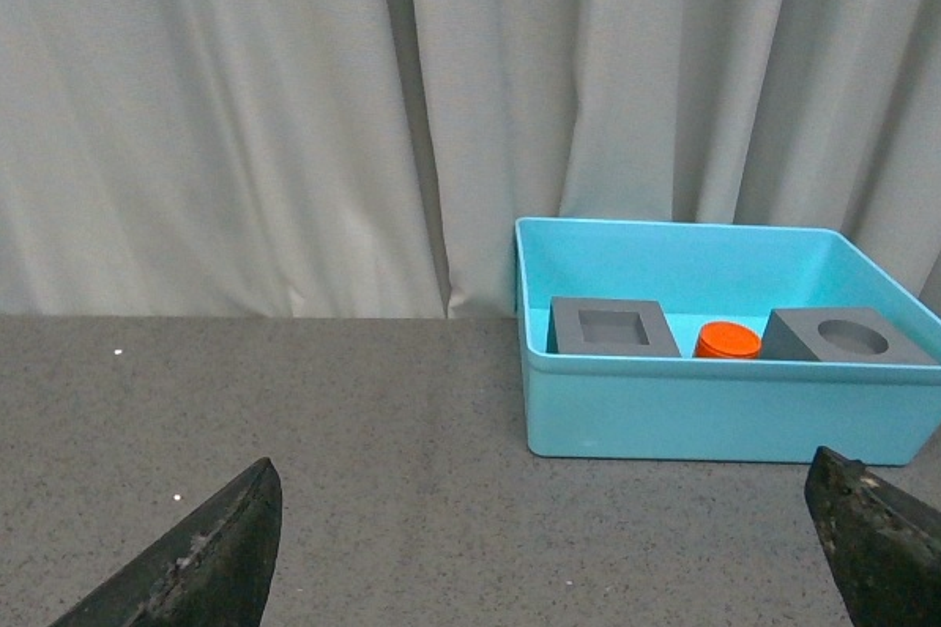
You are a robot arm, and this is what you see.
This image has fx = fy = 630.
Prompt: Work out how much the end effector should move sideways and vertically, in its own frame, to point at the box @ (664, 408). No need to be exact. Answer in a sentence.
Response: Shift 12 centimeters to the right and 19 centimeters down.

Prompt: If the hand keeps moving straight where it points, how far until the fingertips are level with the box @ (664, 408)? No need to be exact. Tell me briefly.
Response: 29 centimeters in the pointing direction.

